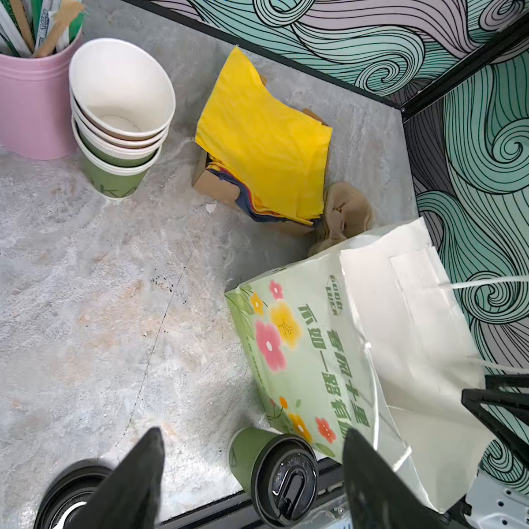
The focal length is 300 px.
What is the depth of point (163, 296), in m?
0.42
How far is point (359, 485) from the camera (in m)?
0.08
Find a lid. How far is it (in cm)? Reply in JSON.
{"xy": [284, 487], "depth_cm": 32.6}
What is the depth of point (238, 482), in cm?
38.5
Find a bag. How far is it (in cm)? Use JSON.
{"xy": [352, 325], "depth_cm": 24.6}
